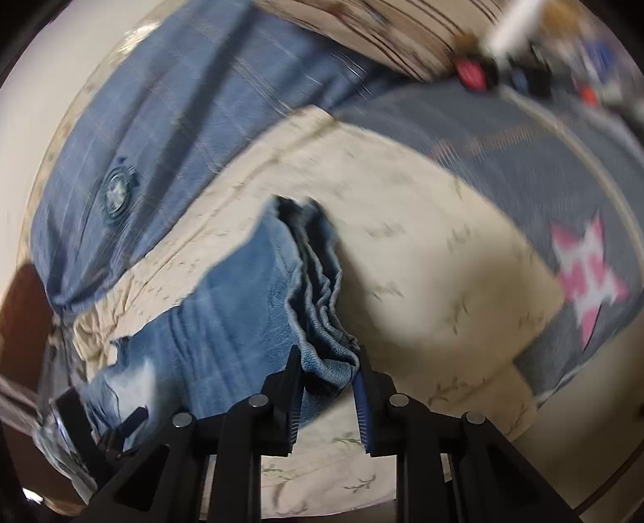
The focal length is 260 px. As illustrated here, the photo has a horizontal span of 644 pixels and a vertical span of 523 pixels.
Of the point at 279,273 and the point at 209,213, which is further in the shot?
the point at 209,213

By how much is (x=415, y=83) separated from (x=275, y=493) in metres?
0.52

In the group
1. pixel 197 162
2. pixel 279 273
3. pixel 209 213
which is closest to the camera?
pixel 279 273

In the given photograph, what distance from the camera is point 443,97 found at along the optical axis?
241 mm

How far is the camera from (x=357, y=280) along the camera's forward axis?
0.556 ft

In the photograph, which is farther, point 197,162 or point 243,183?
point 197,162

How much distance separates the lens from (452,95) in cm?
23.9

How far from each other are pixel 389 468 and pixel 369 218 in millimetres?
176

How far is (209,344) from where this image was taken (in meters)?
0.19

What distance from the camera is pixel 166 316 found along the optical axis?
0.26 meters

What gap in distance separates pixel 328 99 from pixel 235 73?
0.600 ft

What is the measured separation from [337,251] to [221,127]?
1.207ft

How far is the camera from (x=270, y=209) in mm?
197

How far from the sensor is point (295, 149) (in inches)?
12.14

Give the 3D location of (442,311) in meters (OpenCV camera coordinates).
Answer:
(0.071, 0.028, 0.136)

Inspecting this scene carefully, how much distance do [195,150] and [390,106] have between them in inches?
13.88

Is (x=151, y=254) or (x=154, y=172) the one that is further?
(x=151, y=254)

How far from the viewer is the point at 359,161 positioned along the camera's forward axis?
0.768 ft

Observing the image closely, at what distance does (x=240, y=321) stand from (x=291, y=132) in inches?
10.22

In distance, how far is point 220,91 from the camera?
14.57 inches

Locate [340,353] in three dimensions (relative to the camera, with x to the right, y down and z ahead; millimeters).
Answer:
(9, 43, 113)

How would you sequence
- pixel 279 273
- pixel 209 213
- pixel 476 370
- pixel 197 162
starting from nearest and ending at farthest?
1. pixel 476 370
2. pixel 279 273
3. pixel 209 213
4. pixel 197 162

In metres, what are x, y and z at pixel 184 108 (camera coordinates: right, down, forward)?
(-0.247, -0.284, 0.351)
